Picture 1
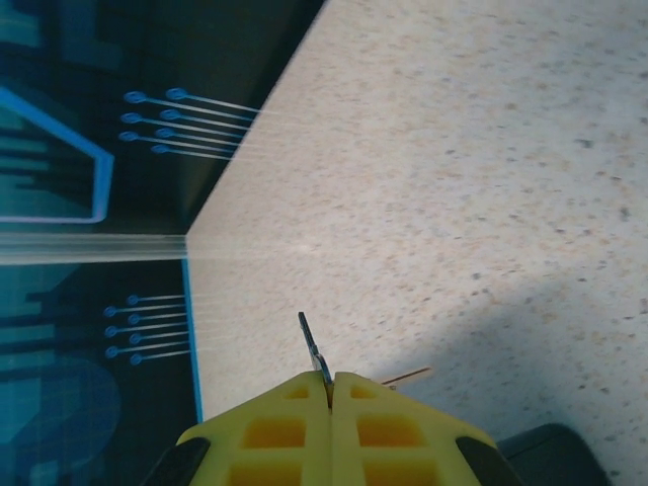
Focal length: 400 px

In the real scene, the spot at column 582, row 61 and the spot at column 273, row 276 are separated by 13 inches, point to point.
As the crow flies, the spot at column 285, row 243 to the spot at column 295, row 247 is 1 inch.
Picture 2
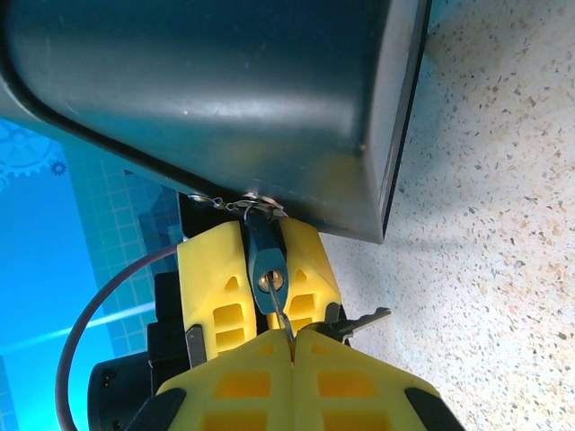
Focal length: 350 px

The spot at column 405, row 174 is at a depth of 10 inches.
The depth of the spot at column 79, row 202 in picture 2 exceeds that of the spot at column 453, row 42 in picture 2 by 21 inches.
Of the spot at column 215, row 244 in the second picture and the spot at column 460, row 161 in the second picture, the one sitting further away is the spot at column 460, row 161 in the second picture.
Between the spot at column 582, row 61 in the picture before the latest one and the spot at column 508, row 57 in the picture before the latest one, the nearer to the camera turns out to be the spot at column 582, row 61 in the picture before the latest one.
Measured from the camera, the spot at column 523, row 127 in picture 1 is 7 inches away.
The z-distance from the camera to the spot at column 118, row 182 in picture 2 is 29 inches.
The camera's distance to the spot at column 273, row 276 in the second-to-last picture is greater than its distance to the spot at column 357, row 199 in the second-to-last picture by 5 inches.
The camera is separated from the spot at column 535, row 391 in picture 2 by 7 inches.
